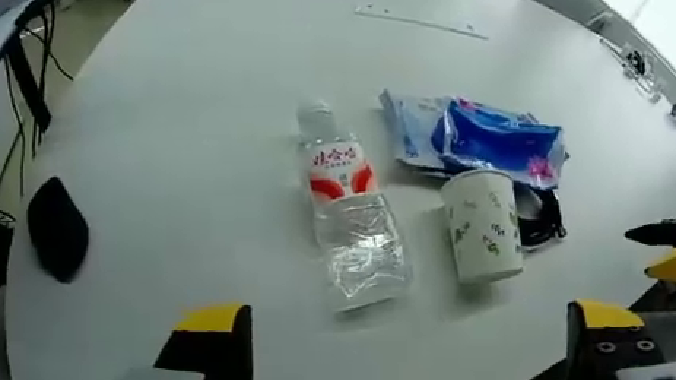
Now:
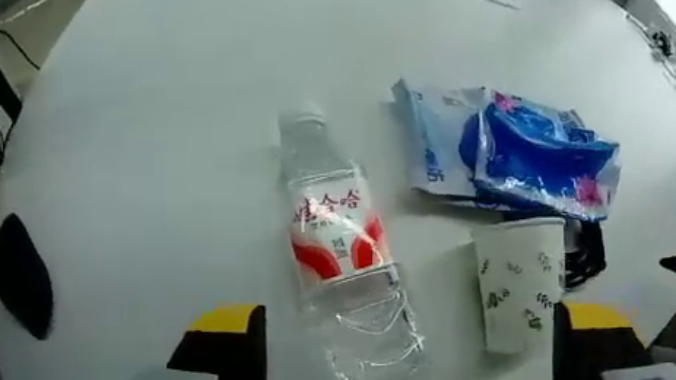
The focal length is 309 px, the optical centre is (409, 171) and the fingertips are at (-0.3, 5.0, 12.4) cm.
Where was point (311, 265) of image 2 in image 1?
[323, 191]
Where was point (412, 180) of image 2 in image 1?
[394, 156]
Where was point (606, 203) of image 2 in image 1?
[556, 176]
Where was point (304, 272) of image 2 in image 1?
[318, 197]
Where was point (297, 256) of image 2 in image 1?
[312, 188]
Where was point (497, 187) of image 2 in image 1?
[461, 162]
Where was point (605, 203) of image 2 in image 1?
[555, 177]
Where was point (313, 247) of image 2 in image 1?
[325, 180]
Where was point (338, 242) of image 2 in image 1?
[343, 177]
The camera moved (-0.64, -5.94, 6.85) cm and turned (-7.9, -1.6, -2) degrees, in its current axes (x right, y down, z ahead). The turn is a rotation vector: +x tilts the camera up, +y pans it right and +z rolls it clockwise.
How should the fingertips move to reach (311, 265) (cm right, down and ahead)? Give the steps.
Match in image 1: (323, 191)
Lens distortion: small
Without the rotation = (323, 191) rotated by (7.9, 1.6, 2) degrees = (332, 145)
Shift in y = 145 − 265 = -120 px
Pixels from centre = 145 − 171 = -26 px
Depth = (focal length × move down − pixels from centre × move ahead) / shift = (309 × (-5.94) − (-26) × 6.85) / (-120) = (-1835.46 − (-178.1)) / (-120) = -1657.36 / (-120) = 13.8 cm
Right of the camera ≈ -4.7 cm
Down from the camera ≈ 4.5 cm
Offset = (right, down, depth) − fingertips = (-4.7, 4.5, 13.8) − (-0.3, 5.0, 12.4) = (-4.4, -0.5, 1.4) cm
Is that point where the fingertips would close? maybe
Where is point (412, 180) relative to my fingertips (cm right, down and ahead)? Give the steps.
Match in image 1: (394, 156)
Lens distortion: small
Without the rotation = (394, 156) rotated by (7.9, 1.6, 2) degrees = (404, 112)
Shift in y = 112 − 180 = -68 px
Pixels from centre = 112 − 171 = -59 px
Depth = (focal length × move down − pixels from centre × move ahead) / shift = (309 × (-5.94) − (-59) × 6.85) / (-68) = (-1835.46 − (-404.15)) / (-68) = -1431.31 / (-68) = 21.0 cm
Right of the camera = (x − centre x) × depth / focal length = (412 − 409) × 21.0 / 309 = 0.2 cm
Down from the camera = (y − centre y) × depth / focal length = (180 − 171) × 21.0 / 309 = 0.6 cm
Offset = (right, down, depth) − fingertips = (0.2, 0.6, 21.0) − (-0.3, 5.0, 12.4) = (0.5, -4.4, 8.6) cm
Is that point where the fingertips would close? no
